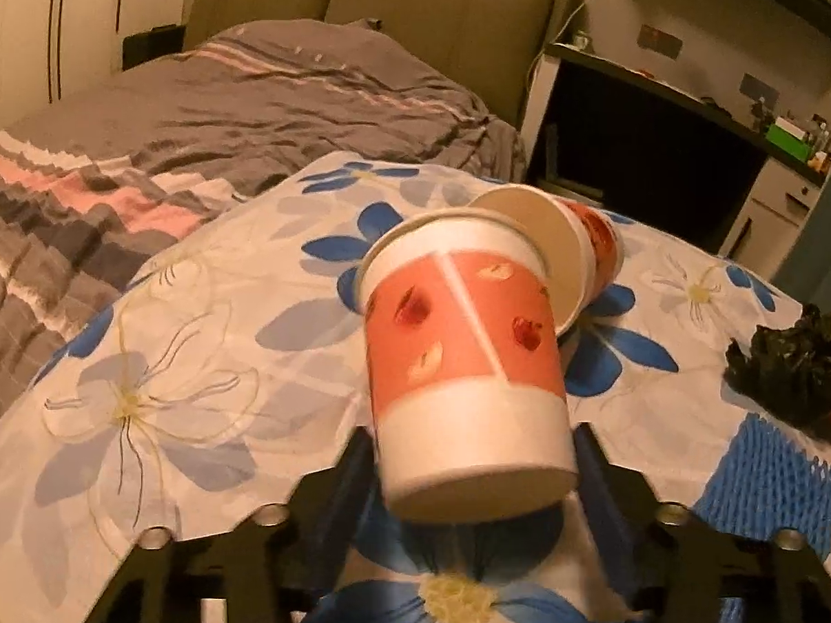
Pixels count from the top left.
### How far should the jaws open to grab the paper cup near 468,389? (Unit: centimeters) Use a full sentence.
From the image, the width of the paper cup near 468,389 is estimated at 5.4 cm.

